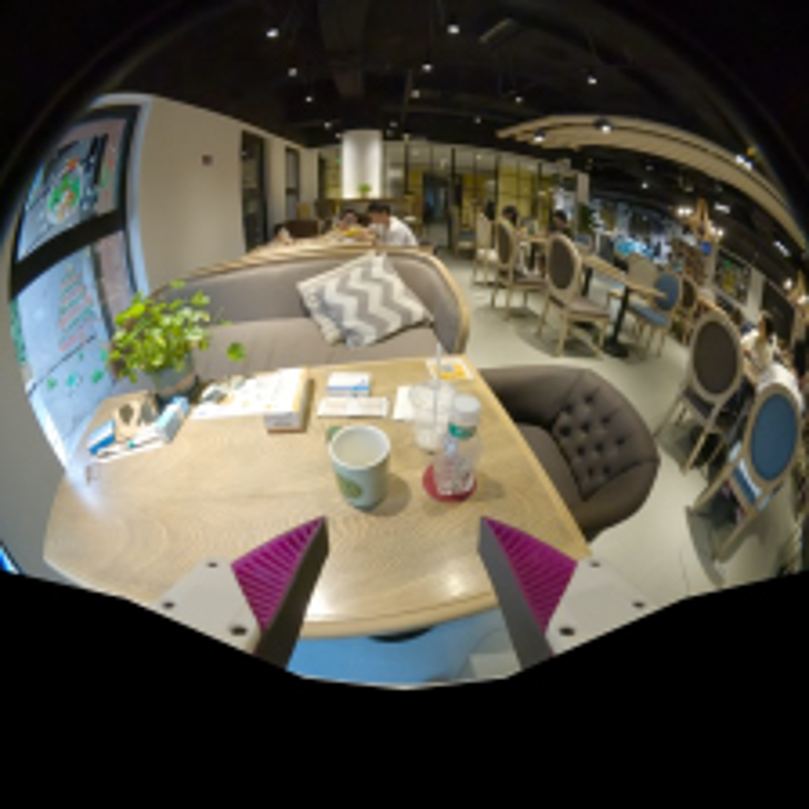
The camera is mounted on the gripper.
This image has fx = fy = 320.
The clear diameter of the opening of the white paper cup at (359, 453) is 7.9 centimetres.
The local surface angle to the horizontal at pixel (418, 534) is 0 degrees.
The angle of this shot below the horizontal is 39 degrees.
